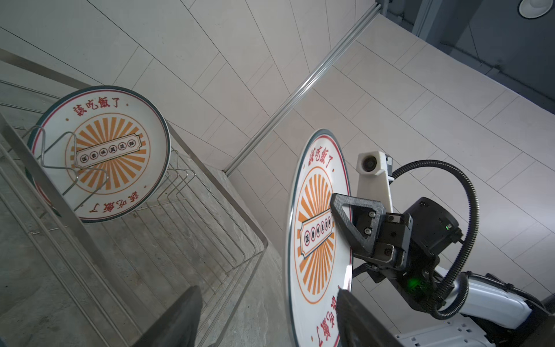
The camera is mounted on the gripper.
The spot at (294, 23) sits deeper in the scene than the spot at (191, 306), by 0.577m.
The spot at (155, 207) sits deeper in the scene than the spot at (49, 245), by 0.182m.
The spot at (273, 47) sits deeper in the scene than the spot at (451, 299), by 0.370m.
The camera is separated from the spot at (187, 333) by 0.075m.
The spot at (187, 333) and the spot at (191, 306) sit about 0.009m from each other.
